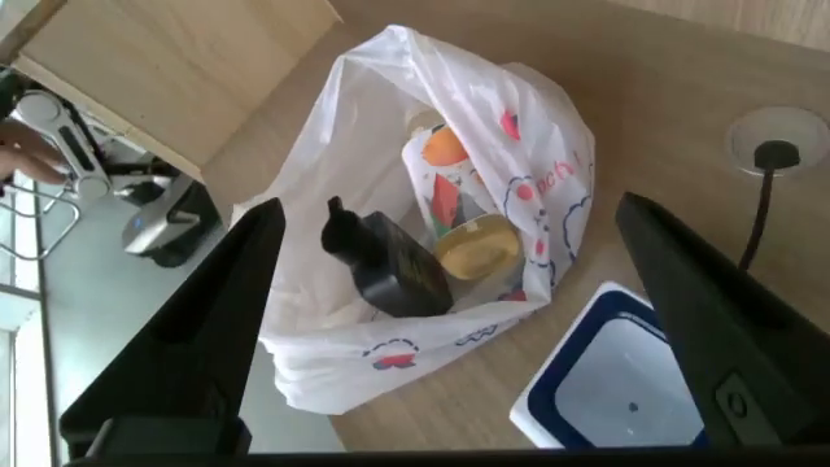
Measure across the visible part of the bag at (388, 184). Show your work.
Actual size ~ 24.4 cm
Opposite edges: (326, 83), (484, 342)
Apparent size = sqrt((484 - 326)**2 + (342 - 83)**2) = 303 px
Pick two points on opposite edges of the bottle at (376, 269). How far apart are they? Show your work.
Actual size ~ 5.3 cm
Opposite edges: (358, 291), (406, 234)
Apparent size = sqrt((406 - 358)**2 + (291 - 234)**2) = 75 px
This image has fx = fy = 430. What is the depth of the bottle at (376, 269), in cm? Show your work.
Distance = focal length * actual size / apparent size = 430 * 5.3 / 75 = 30.4 cm
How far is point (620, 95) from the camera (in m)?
0.377
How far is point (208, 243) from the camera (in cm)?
177.2
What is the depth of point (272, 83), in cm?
66.1
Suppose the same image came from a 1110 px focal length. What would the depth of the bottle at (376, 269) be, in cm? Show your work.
Distance = focal length * actual size / apparent size = 1110 * 5.3 / 75 = 78.4 cm
